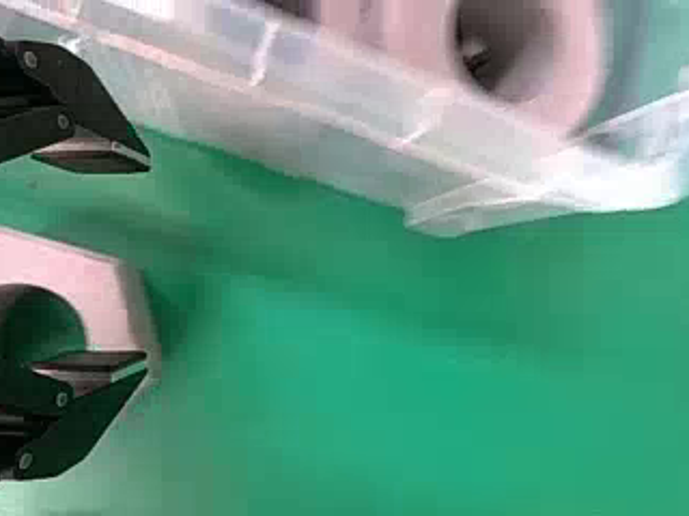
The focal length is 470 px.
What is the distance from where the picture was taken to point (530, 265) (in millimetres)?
300

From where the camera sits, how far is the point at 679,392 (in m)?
0.33

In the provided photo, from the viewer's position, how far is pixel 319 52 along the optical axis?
122 millimetres

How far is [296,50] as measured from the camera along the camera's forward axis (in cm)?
12.1

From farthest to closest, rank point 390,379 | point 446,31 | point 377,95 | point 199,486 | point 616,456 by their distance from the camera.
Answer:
point 616,456 > point 390,379 > point 199,486 > point 446,31 > point 377,95

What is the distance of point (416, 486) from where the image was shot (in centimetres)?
27.0

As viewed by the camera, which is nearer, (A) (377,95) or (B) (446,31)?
(A) (377,95)

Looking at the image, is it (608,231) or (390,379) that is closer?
(390,379)

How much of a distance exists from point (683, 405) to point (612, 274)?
11.0 cm

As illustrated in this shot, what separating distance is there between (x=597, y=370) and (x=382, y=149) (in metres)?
0.23

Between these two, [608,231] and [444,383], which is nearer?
[444,383]

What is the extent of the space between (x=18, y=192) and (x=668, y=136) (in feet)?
0.93

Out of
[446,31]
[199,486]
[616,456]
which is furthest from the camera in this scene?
[616,456]

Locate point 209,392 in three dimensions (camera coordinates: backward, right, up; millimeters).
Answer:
(-245, -71, -71)

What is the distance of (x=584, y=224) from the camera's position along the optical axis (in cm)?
31.4

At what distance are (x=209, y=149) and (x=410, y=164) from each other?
0.394 ft

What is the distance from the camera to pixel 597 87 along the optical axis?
19.2 centimetres

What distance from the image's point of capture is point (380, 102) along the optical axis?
12.7 centimetres

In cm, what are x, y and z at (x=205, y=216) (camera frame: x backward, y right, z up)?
(-25.0, -7.5, 2.3)

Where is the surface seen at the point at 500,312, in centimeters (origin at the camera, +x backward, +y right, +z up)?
(-29.2, 9.8, -3.5)

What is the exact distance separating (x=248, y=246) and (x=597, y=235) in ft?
0.77

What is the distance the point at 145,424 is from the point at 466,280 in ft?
0.65

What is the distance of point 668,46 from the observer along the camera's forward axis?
0.574 ft
